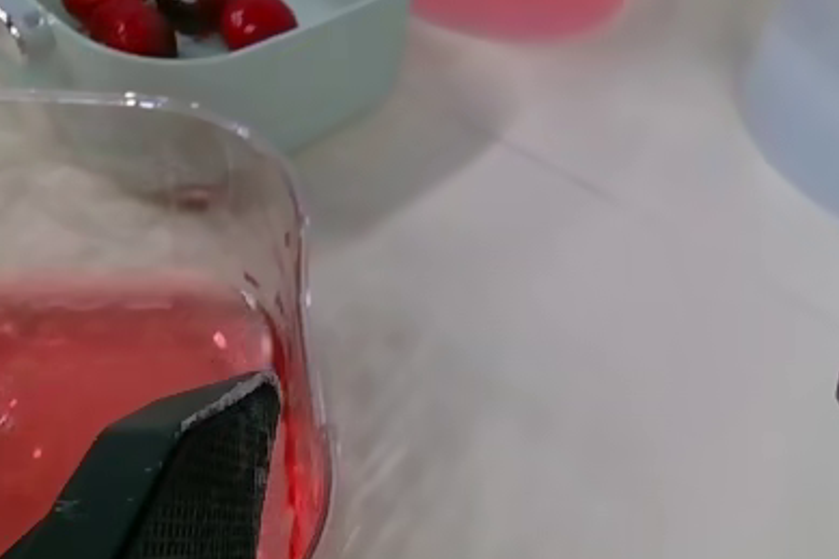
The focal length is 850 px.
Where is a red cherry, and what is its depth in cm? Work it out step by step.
Position in the image: (255, 14)
Edge pixels: (221, 27), (284, 3)
Size in the image = √((284 − 221)² + (27 − 3)²) = 67 px
True size ≈ 2.8 cm
Depth = focal length × true size / size in the image = 850 × 2.8 / 67 = 35.5 cm
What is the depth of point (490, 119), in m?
0.362
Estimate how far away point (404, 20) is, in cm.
32.1
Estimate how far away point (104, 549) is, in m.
0.060
